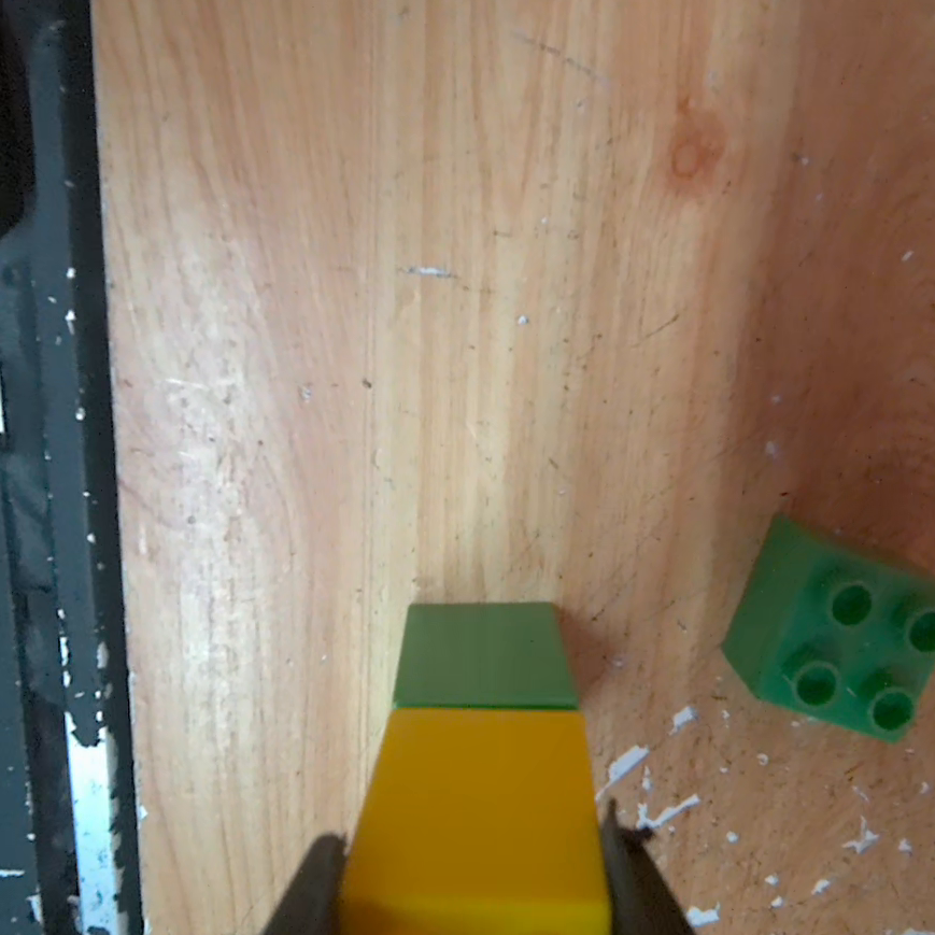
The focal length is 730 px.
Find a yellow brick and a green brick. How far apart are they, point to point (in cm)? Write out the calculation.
Yellow brick: pixel (471, 890), depth ≈ 7.8 cm
Green brick: pixel (845, 625), depth ≈ 13.6 cm
Offset in the image plane ≈ 7.1 cm
Depth offset = 13.6 − 7.8 = 5.8 cm
Total distance = √(offset in the image plane² + depth offset²) = √(7.1² + 5.8²) = 9.2 cm
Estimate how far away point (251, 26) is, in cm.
13.3
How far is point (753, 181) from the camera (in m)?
0.140
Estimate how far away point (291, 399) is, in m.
0.147
